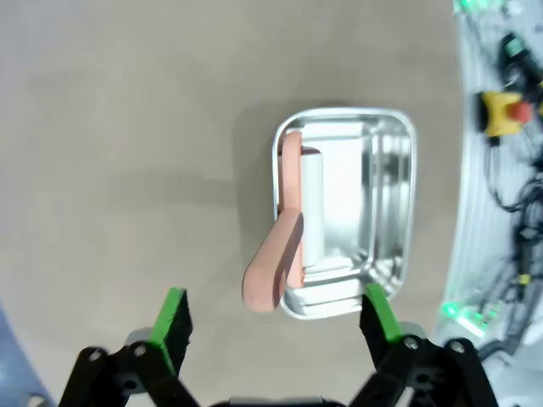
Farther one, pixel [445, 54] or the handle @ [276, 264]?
pixel [445, 54]

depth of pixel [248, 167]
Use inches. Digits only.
11.2

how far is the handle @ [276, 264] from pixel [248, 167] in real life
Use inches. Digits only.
5.9

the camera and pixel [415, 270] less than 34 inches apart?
Yes

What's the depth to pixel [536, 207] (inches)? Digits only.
21.9

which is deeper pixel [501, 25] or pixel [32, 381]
pixel [501, 25]

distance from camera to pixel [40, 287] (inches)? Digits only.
10.8

